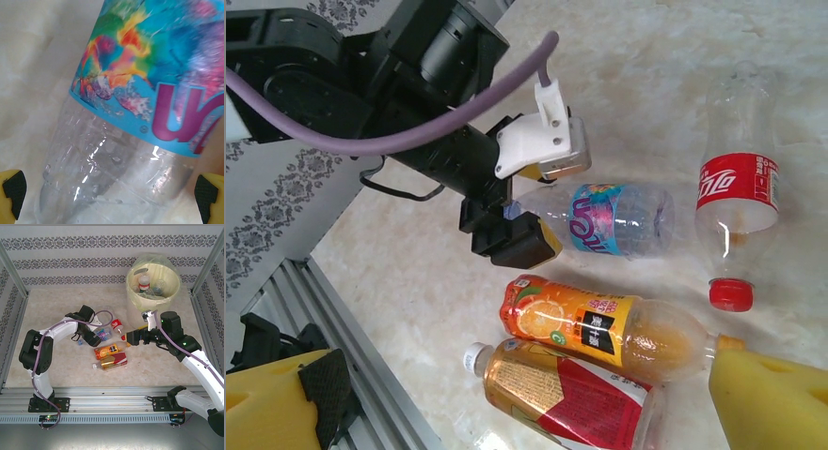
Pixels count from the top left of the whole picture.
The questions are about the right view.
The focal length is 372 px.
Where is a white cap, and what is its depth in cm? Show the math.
Location: (472, 357)
Endpoints: (467, 369), (480, 343)
Span in the image = sqrt((480 - 467)^2 + (369 - 343)^2) = 29 px
Actual span ≈ 2.9 cm
Distance = focal length * actual span / span in the image = 372 * 2.9 / 29 = 37.2 cm
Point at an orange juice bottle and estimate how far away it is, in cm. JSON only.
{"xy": [602, 323], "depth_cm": 29.7}
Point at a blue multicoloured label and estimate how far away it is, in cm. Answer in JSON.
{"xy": [611, 221], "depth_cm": 33.0}
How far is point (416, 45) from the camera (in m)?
0.232
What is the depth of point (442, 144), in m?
0.280
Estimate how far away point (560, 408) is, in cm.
27.7
